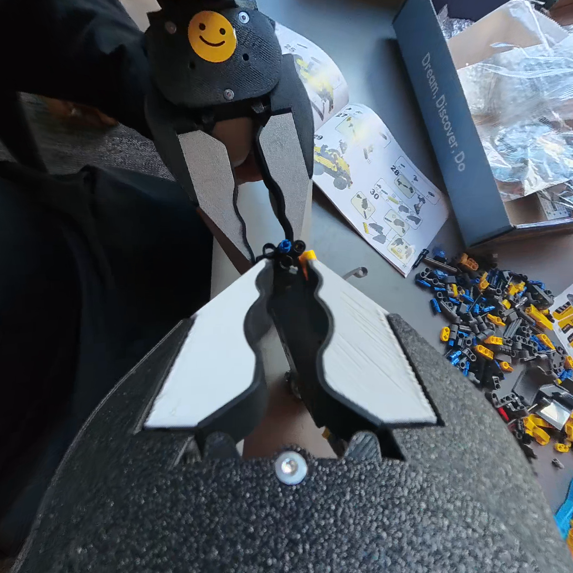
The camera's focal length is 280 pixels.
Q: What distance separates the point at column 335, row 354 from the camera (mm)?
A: 80
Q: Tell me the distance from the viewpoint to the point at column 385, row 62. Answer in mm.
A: 369
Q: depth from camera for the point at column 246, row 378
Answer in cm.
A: 7.3
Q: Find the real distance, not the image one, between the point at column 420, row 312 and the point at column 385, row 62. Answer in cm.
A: 33.4
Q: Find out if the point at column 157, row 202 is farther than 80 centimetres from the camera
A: No.
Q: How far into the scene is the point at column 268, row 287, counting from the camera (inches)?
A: 4.8
